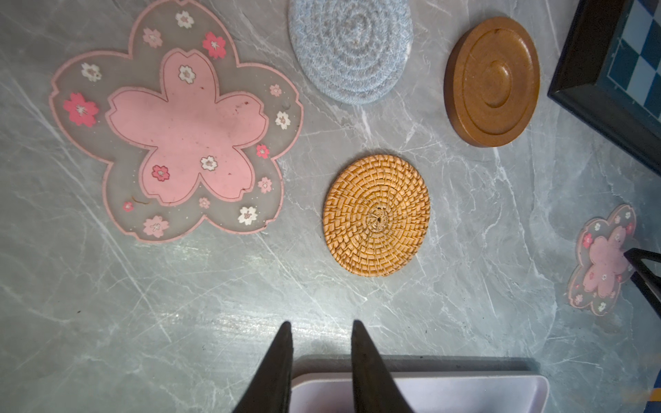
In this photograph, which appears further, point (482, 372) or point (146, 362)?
point (482, 372)

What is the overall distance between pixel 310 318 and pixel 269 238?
8.2 centimetres

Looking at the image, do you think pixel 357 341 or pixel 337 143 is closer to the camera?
pixel 357 341

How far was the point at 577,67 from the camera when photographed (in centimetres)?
23.7

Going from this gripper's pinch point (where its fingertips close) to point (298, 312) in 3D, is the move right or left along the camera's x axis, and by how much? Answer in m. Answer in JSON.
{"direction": "left", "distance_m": 0.023}

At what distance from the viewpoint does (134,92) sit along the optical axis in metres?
0.151

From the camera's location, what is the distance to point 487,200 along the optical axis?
0.252 meters

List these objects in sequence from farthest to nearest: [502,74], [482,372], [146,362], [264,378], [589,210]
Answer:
[589,210] > [482,372] > [502,74] > [146,362] > [264,378]

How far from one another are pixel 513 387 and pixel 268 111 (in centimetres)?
43.9

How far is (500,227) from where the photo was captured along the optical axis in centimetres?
26.3

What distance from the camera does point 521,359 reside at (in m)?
0.310

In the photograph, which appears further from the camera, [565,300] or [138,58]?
[565,300]

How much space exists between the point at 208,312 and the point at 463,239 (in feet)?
0.845

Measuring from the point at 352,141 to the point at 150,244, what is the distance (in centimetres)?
17.2

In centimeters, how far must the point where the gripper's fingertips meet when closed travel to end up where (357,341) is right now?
2.0

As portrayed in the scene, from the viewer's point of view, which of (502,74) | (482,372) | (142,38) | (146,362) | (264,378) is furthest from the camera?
(482,372)

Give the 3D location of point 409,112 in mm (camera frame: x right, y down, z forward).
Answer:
(79, -78, 211)

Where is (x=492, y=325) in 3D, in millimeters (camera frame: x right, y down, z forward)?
(208, 141, 284)

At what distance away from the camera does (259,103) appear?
0.173 metres

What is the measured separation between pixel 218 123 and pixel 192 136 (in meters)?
0.019

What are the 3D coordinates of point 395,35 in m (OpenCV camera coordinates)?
(0.059, -0.129, 0.190)

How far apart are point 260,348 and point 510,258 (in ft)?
0.963

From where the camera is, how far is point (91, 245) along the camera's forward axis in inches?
6.22

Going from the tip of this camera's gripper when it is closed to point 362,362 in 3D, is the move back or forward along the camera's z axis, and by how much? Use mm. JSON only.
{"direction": "back", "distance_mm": 24}

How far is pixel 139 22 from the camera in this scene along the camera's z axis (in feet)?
0.484

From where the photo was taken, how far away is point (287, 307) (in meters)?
0.205

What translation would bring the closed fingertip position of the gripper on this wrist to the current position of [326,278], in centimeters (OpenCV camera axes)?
(0.3, 1.4, 11.6)
